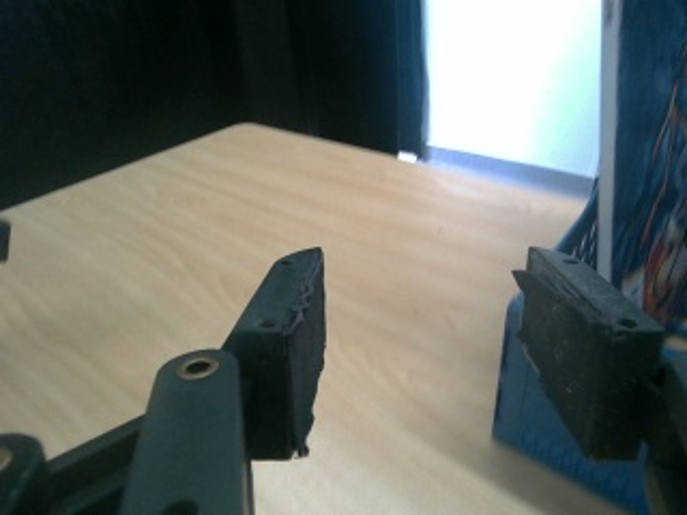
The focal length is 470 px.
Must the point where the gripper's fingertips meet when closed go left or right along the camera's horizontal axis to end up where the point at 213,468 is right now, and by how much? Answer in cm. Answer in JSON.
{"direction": "left", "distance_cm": 3.3}

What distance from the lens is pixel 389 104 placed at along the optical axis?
1501mm

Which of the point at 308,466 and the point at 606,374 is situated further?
the point at 308,466

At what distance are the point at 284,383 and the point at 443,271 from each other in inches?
11.57

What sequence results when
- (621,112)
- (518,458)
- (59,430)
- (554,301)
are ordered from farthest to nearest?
1. (59,430)
2. (518,458)
3. (621,112)
4. (554,301)

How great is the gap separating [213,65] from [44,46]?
0.44 metres

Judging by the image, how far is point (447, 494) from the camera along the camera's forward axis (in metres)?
0.21

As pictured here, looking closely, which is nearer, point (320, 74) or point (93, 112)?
point (93, 112)

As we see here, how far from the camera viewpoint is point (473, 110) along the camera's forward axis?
1.84 metres

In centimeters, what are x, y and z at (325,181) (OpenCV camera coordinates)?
(-1.8, -8.2, 50.8)

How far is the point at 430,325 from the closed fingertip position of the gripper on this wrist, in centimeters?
20.3

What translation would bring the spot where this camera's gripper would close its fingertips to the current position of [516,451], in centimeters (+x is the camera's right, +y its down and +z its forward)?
(6.7, 9.1, 11.5)

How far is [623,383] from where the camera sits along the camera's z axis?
6.7 cm

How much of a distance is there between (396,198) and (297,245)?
0.12 metres

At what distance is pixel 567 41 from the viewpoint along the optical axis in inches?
58.18

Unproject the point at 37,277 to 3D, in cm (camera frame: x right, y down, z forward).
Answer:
(-25.1, 1.7, 40.8)

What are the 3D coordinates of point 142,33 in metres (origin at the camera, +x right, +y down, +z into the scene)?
(-0.511, -0.576, 1.241)

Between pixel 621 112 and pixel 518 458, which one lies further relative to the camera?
pixel 518 458

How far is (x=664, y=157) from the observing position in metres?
0.21

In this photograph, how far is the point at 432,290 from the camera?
336mm

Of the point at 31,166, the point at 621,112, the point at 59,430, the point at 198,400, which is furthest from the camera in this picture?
the point at 31,166

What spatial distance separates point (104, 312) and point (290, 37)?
1.42 metres

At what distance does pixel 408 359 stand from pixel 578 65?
1586mm

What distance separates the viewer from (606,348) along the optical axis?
0.219 feet

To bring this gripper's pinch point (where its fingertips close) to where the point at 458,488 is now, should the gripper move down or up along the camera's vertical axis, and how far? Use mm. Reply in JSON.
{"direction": "down", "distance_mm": 102}

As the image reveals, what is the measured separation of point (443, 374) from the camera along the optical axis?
272mm

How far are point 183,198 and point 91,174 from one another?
92.2 cm
